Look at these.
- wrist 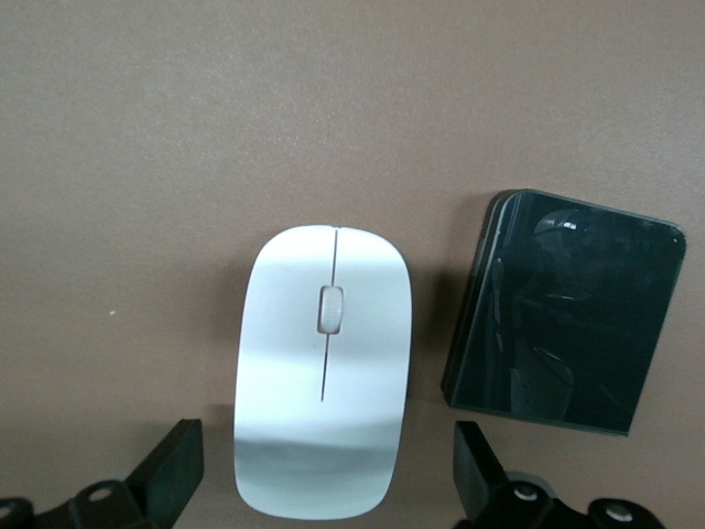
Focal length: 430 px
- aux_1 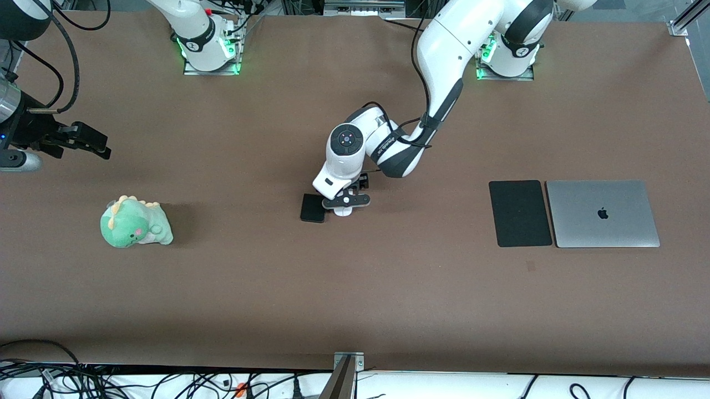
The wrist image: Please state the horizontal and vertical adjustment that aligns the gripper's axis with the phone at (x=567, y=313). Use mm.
right: 88 and up: 47
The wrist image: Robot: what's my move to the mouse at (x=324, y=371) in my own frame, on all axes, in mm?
left: 0, up: 29 and back: 16
